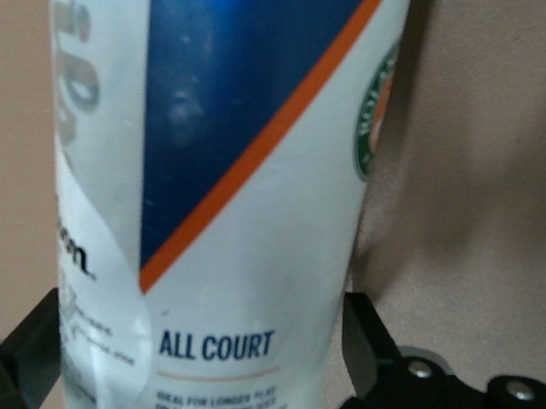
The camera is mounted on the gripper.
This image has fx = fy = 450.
Query: From the wrist cam's point of view, where is the can at 235,154 relative to the gripper's aim, horizontally and vertically?
Result: I'd say 10 mm right and 67 mm up.
Query: What is the depth value of the can at 235,154?
Result: The can at 235,154 sits about 87 mm away.
